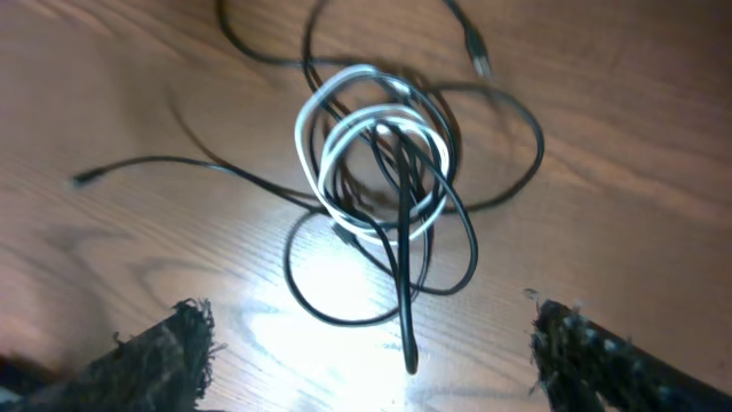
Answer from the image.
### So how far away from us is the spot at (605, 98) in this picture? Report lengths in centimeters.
About 28.0 centimeters from the camera.

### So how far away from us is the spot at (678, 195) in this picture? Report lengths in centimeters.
About 28.0 centimeters from the camera.

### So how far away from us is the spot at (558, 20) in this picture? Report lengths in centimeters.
About 27.8 centimeters from the camera.

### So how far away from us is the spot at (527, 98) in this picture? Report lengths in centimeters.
About 29.0 centimeters from the camera.

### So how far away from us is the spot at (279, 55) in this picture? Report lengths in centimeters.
About 32.0 centimeters from the camera.

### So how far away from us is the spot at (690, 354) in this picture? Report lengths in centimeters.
About 29.3 centimeters from the camera.

